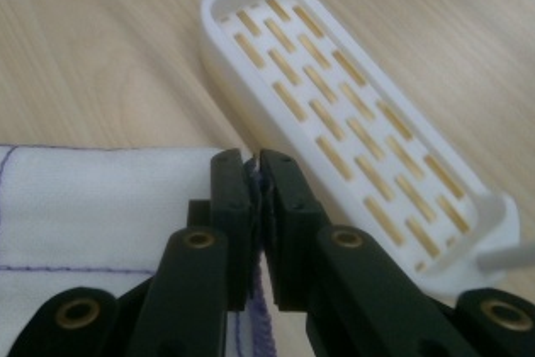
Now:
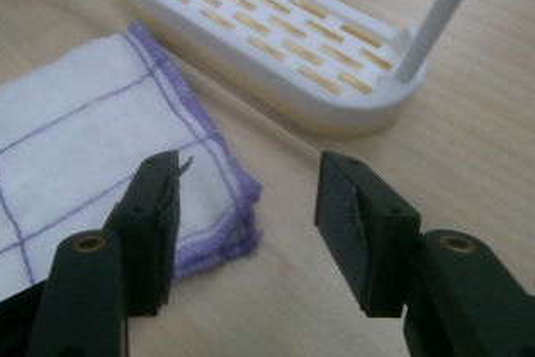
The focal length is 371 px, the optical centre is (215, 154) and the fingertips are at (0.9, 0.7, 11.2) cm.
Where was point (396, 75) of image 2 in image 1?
[477, 261]
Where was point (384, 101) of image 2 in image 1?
[456, 288]
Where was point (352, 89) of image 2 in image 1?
[417, 243]
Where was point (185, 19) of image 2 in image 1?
[251, 92]
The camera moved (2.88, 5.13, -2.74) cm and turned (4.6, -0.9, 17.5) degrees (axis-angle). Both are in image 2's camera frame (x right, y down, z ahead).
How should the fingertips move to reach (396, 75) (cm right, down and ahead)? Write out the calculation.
Match in image 1: (477, 261)
Lens distortion: small
With the camera's turn undone = (477, 261) rotated by (-4.6, 0.9, -17.5) degrees = (516, 207)
Shift in y = 207 - 75 = 132 px
Pixels from centre = 207 - 154 = 53 px
Depth = (focal length * move down - pixels from centre * move ahead) / shift = (371 * 5.13 - 53 * (-2.74)) / 132 = (1903.23 - (-145.22)) / 132 = 2048.45 / 132 = 15.5 cm
Right of the camera = (x - centre x) * depth / focal length = (396 - 215) * 15.5 / 371 = 7.6 cm
Down from the camera = (y - centre y) * depth / focal length = (75 - 154) * 15.5 / 371 = -3.3 cm
From the fingertips = (right, down, depth) - fingertips = (7.6, -3.3, 15.5) - (0.9, 0.7, 11.2) = (6.7, -4.0, 4.3) cm
Would closing now pinch that exact spot? no
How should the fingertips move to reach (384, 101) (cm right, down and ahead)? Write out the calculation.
Match in image 1: (456, 288)
Lens distortion: small
With the camera's turn undone = (456, 288) rotated by (-4.6, 0.9, -17.5) degrees = (505, 240)
Shift in y = 240 - 101 = 139 px
Pixels from centre = 240 - 154 = 86 px
Depth = (focal length * move down - pixels from centre * move ahead) / shift = (371 * 5.13 - 86 * (-2.74)) / 139 = (1903.23 - (-235.64)) / 139 = 2138.87 / 139 = 15.4 cm
Right of the camera = (x - centre x) * depth / focal length = (384 - 215) * 15.4 / 371 = 7.0 cm
Down from the camera = (y - centre y) * depth / focal length = (101 - 154) * 15.4 / 371 = -2.2 cm
From the fingertips = (right, down, depth) - fingertips = (7.0, -2.2, 15.4) - (0.9, 0.7, 11.2) = (6.1, -2.9, 4.2) cm
Would closing now pinch that exact spot? no
